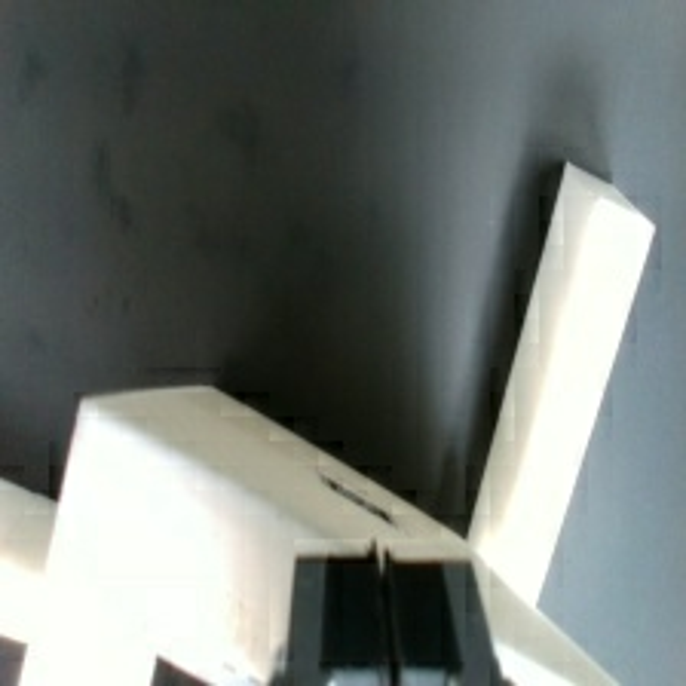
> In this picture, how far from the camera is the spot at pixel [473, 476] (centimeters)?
The depth is 22.4 centimeters.
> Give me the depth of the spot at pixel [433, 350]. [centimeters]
About 20.9 centimeters.
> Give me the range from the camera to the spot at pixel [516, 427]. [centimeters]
Maybe 20.0 centimeters.
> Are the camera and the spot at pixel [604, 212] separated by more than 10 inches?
No.
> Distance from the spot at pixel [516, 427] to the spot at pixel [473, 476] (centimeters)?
The distance is about 3.1 centimeters.
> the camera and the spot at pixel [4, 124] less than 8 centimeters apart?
No.
